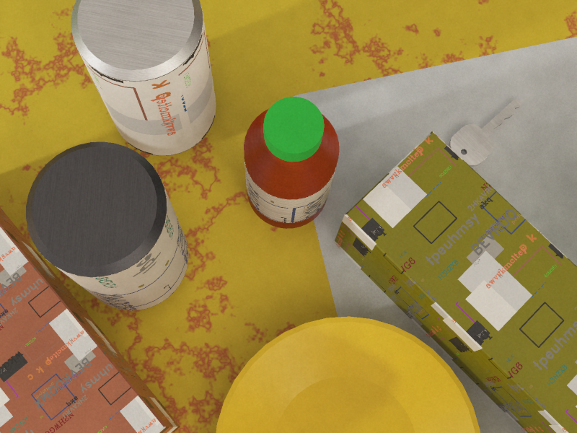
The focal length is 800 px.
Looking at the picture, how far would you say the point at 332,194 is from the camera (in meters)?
0.506

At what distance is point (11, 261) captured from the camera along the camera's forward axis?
1.365ft

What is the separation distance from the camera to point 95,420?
0.397 metres

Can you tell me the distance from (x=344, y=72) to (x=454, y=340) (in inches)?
7.53

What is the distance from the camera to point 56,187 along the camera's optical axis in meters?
0.376

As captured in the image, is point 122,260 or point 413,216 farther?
point 413,216

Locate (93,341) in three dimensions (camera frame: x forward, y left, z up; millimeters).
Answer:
(407, 99, -64)

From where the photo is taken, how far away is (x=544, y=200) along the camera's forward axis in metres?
0.509

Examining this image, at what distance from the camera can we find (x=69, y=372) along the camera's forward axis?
0.403 meters

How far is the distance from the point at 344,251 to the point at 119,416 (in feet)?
0.559

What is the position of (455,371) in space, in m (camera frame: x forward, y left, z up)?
(0.480, -0.100, -0.093)

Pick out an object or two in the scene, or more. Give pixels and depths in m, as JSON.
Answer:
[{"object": "bottle", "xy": [290, 162], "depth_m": 0.408}, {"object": "key", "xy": [479, 137], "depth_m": 0.515}, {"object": "can", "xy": [149, 69], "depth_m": 0.393}]

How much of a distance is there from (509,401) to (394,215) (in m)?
0.124

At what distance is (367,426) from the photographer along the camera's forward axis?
467 millimetres

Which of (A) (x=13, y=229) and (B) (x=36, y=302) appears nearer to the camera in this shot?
(B) (x=36, y=302)

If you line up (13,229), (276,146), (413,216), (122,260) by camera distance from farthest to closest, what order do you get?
(13,229), (413,216), (276,146), (122,260)

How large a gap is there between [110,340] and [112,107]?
0.456 ft

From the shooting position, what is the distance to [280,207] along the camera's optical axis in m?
0.452
